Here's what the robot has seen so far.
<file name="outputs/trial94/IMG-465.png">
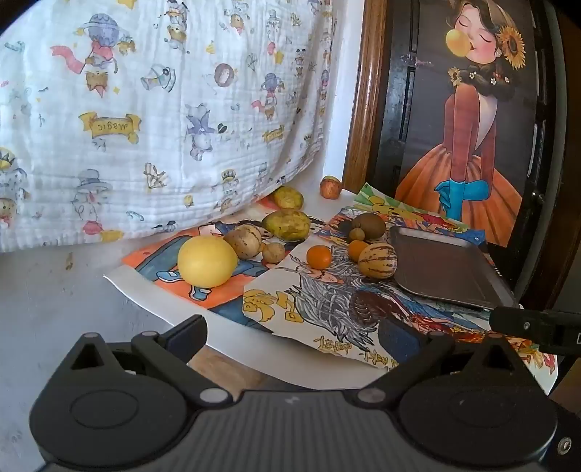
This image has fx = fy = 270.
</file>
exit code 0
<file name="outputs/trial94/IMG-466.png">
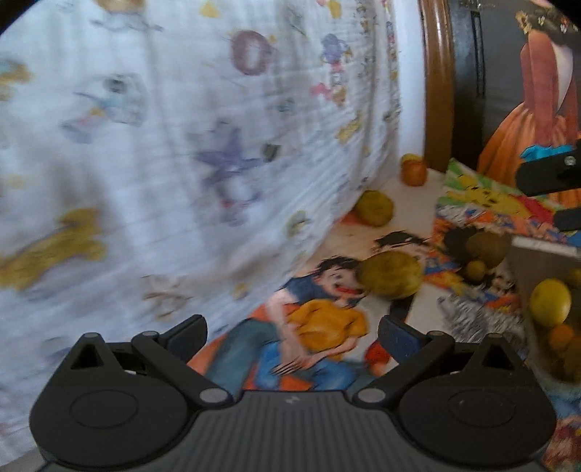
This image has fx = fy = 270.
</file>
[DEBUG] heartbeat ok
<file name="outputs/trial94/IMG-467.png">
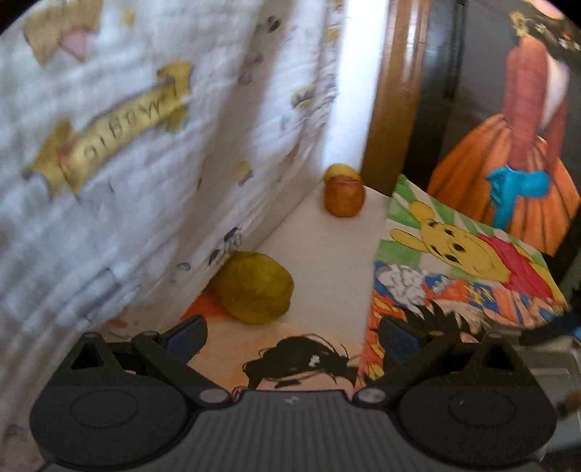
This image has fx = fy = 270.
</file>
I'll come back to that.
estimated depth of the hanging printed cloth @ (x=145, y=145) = 80 mm.
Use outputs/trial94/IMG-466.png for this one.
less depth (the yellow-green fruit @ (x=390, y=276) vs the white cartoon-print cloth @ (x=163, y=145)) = The white cartoon-print cloth.
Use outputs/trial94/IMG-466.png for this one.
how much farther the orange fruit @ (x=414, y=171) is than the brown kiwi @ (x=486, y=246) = 252 mm.
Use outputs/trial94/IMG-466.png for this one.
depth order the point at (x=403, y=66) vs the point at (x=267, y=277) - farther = The point at (x=403, y=66).
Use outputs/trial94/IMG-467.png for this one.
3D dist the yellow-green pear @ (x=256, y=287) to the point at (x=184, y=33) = 164 mm.
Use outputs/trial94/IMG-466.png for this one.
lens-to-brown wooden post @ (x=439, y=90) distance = 502 mm.
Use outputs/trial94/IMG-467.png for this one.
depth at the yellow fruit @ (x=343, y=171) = 413 mm.
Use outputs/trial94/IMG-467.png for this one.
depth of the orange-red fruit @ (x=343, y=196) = 366 mm.
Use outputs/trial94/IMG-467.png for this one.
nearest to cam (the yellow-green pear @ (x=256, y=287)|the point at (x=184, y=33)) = The point at (x=184, y=33).
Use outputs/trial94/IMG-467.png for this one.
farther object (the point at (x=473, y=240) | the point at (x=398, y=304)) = The point at (x=473, y=240).
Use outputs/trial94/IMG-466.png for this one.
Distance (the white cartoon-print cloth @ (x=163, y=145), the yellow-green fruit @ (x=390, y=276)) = 228 mm.
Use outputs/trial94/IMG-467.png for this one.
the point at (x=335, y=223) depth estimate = 375 mm.
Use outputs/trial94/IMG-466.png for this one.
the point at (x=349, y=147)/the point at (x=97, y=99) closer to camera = The point at (x=97, y=99).
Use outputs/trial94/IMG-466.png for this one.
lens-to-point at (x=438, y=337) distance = 89 mm.
